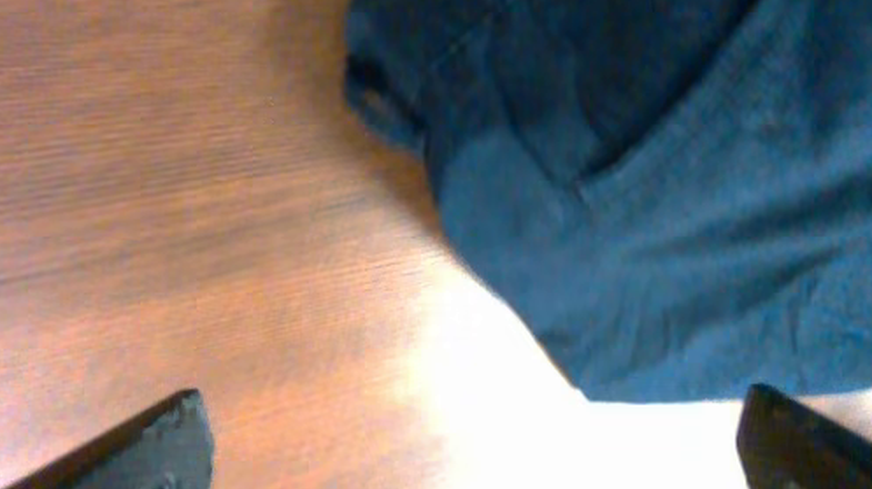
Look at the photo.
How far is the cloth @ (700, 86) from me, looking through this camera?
Approx. 19.7 cm.

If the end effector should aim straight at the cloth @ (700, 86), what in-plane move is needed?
Right: 7.7 cm, up: 2.6 cm.

